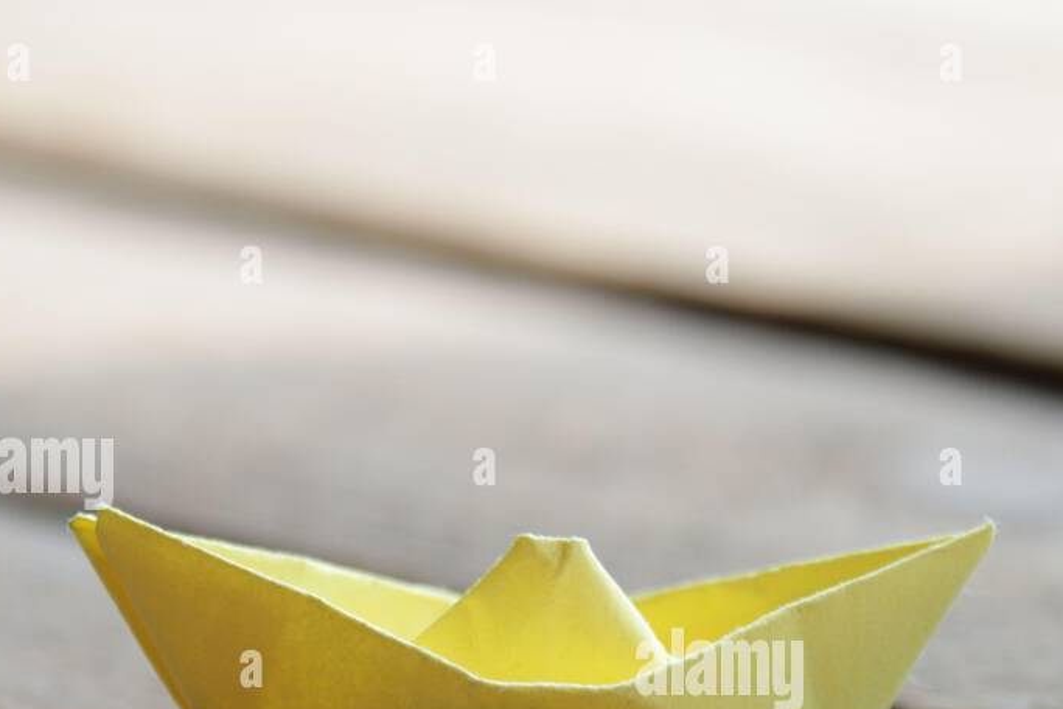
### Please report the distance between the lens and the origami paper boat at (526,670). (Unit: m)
Approx. 0.336m

